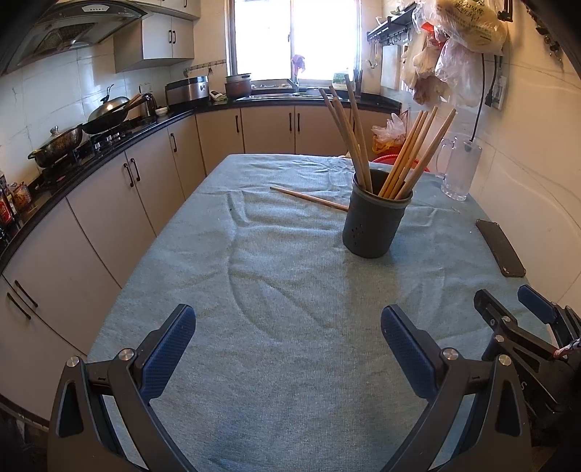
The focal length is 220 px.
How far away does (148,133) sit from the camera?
915mm

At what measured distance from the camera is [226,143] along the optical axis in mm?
1483

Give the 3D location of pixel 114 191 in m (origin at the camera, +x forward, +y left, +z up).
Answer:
(0.761, 0.784, 0.226)

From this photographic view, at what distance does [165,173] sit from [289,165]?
3.209 feet

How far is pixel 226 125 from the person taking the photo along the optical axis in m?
1.388

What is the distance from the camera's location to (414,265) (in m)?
0.291

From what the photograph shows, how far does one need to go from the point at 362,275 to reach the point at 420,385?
22.3 cm

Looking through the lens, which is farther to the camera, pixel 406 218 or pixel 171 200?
pixel 171 200

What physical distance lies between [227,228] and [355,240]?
0.650 ft

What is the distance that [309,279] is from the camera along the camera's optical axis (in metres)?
0.276

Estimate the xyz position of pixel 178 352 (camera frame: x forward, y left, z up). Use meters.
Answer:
(0.086, 0.051, -0.052)

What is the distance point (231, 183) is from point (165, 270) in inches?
10.15

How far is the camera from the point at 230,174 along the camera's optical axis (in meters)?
0.498

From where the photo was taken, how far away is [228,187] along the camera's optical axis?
1.487 feet

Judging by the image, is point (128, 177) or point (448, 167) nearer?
point (448, 167)

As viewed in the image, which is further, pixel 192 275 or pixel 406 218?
pixel 406 218

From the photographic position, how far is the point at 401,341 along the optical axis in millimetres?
85

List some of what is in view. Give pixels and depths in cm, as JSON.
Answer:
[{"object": "wrinkled blue-grey terry cloth", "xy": [291, 291], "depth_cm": 26.3}]
